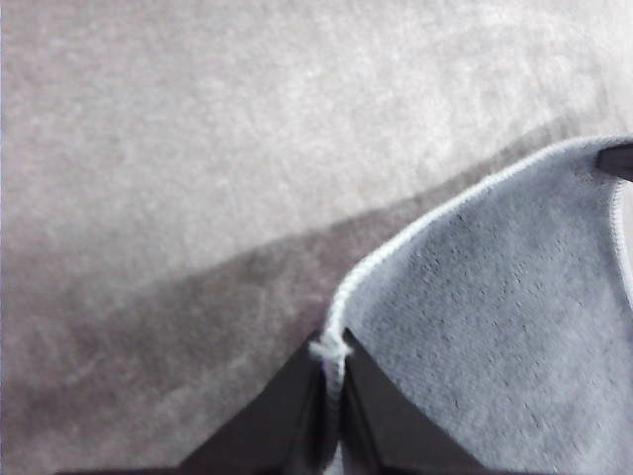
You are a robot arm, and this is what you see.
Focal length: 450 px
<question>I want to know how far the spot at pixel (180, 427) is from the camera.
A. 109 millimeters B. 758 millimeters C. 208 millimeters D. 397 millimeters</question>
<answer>A. 109 millimeters</answer>
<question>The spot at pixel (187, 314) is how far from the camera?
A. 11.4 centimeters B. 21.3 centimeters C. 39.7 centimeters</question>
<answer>A. 11.4 centimeters</answer>
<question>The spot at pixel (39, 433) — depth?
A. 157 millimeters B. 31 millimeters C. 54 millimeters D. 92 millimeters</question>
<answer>D. 92 millimeters</answer>
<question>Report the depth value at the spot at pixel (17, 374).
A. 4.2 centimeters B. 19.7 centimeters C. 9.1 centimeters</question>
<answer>C. 9.1 centimeters</answer>
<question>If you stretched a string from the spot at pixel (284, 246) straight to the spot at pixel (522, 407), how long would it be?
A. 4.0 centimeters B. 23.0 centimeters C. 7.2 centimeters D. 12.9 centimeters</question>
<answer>D. 12.9 centimeters</answer>
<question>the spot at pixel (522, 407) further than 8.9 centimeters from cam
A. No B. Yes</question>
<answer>B. Yes</answer>
